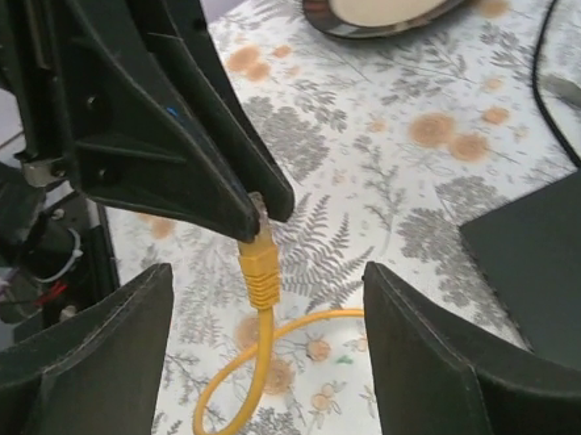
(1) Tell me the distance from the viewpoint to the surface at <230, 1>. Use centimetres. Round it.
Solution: 75 centimetres
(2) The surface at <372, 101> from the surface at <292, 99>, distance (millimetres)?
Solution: 94 millimetres
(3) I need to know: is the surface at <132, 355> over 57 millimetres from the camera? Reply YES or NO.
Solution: YES
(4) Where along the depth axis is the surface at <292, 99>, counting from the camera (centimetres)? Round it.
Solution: 56 centimetres
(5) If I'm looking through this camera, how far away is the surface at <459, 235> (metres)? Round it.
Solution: 0.40 metres
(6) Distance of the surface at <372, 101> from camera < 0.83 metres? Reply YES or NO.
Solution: YES
